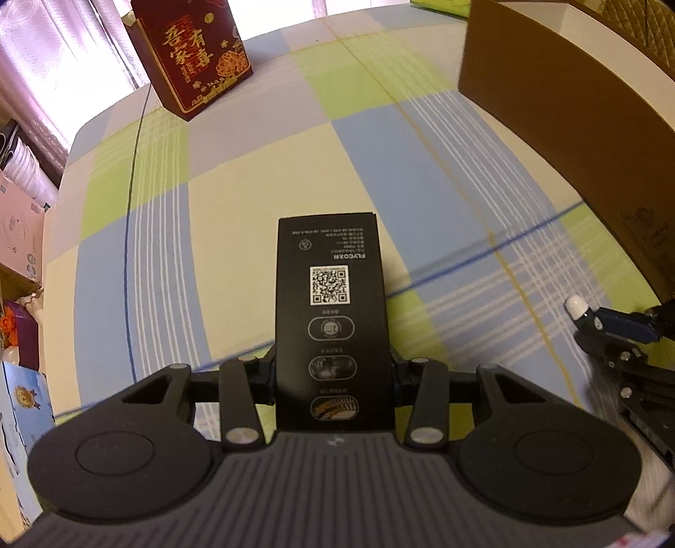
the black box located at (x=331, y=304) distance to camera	4.8 in.
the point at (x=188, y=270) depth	8.7 in.
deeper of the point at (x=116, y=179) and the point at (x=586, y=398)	The point at (x=116, y=179).
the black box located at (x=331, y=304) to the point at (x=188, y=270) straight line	5.8 in.
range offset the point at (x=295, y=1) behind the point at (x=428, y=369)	31.4 in.
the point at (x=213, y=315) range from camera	8.1 in.
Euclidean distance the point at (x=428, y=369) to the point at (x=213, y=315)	6.3 in.
